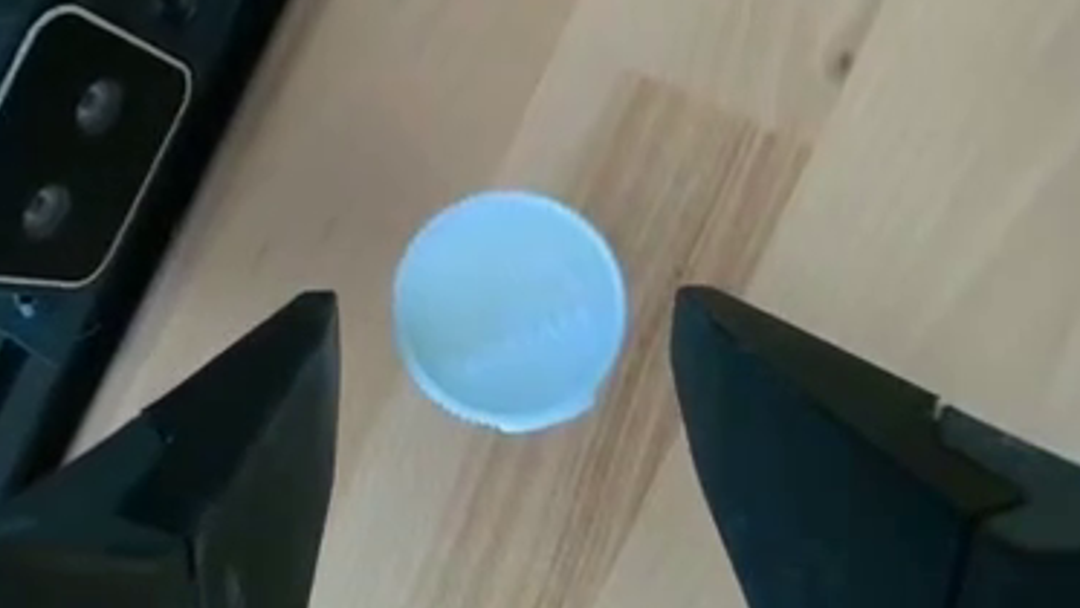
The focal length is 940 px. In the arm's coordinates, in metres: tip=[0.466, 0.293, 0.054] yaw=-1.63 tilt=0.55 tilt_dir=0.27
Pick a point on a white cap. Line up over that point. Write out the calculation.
White cap: at (511, 311)
Spot straight below the gripper: (514, 335)
Error right in the picture ≈ 0.000 m
Error up in the picture ≈ 0.003 m
Picture right, in the arm's axes = (cos(yaw), sin(yaw)) = (cos(-1.63), sin(-1.63)) = (-0.059, -0.998)
Picture up, in the arm's axes = (-sin(yaw), cos(yaw)) = (0.998, -0.059)
Move = error right * picture right + error up * picture up = 0.000 * (-0.059, -0.998) + 0.003 * (0.998, -0.059) = (0.003, 0.000) m
New position = tip + move = (0.466, 0.293) + (0.003, 0.000) = (0.469, 0.293) m
Length of the move = sqrt(0.003^2 + 0.000^2) = 0.003 m
Lined up to begin with (within 0.02 m)? 0.003 < 0.02, so yes
